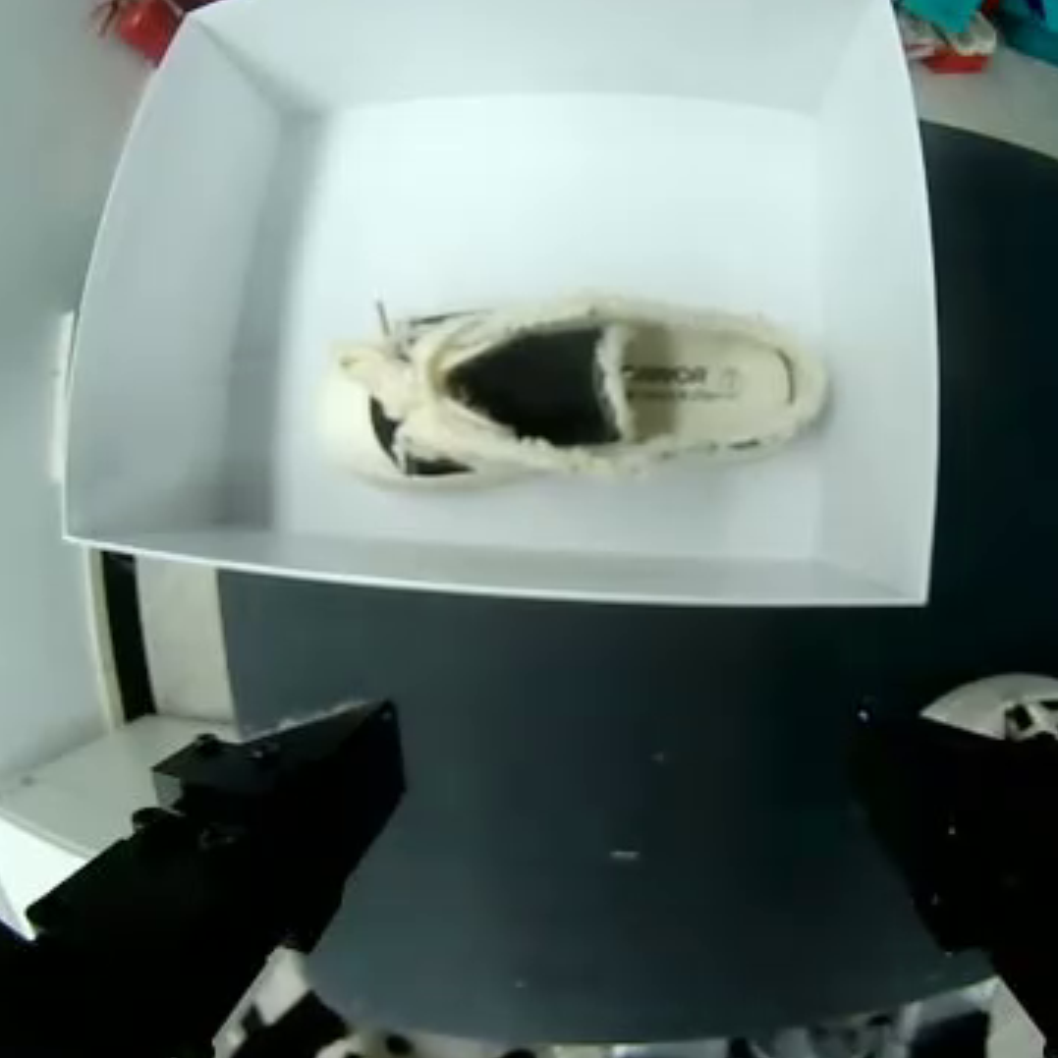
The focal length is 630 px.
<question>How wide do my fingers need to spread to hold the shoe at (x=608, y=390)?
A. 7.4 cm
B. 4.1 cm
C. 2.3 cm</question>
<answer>A</answer>
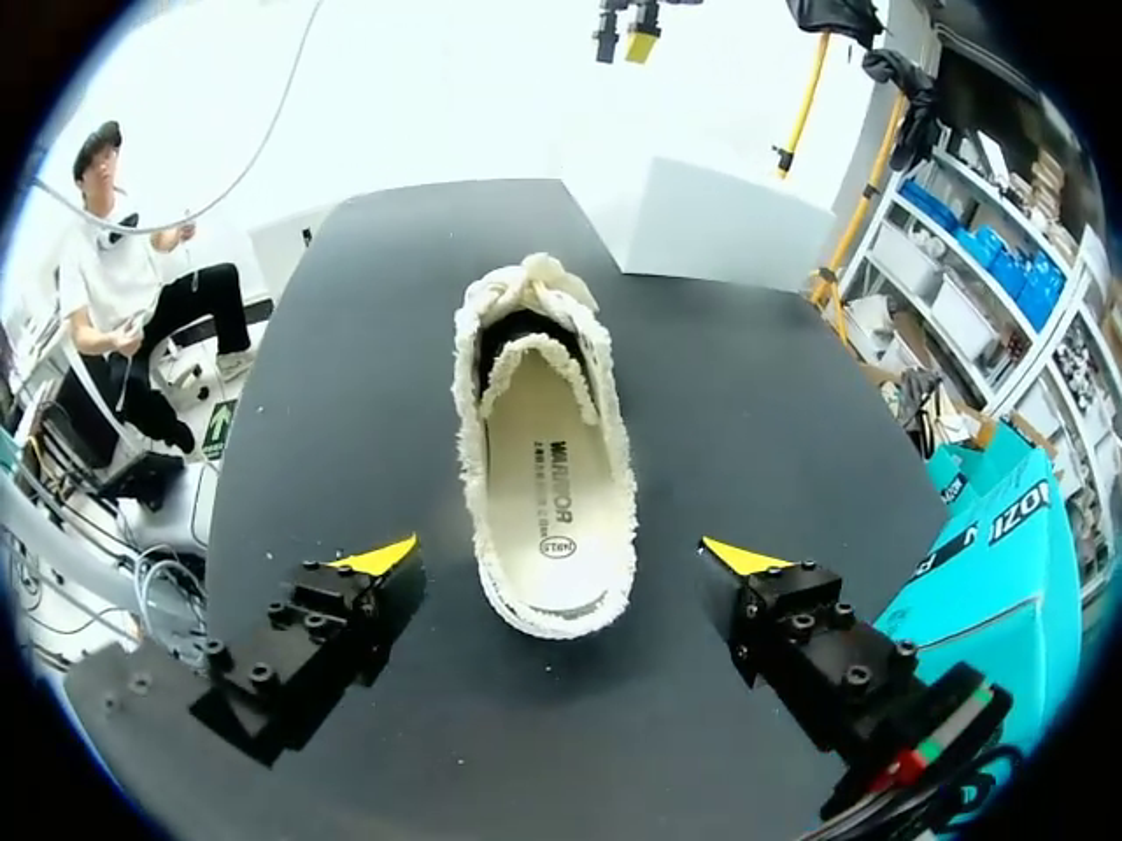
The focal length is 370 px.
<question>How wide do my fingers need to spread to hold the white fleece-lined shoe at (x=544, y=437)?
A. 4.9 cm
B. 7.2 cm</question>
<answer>B</answer>
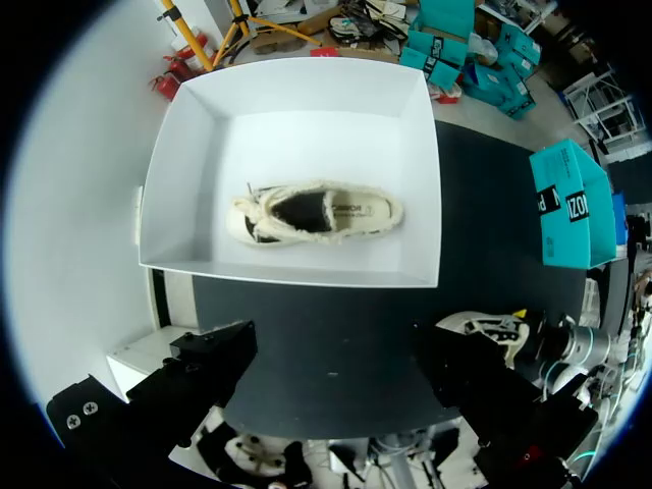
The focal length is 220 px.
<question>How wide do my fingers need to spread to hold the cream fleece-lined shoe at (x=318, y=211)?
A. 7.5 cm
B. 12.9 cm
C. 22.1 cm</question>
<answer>A</answer>
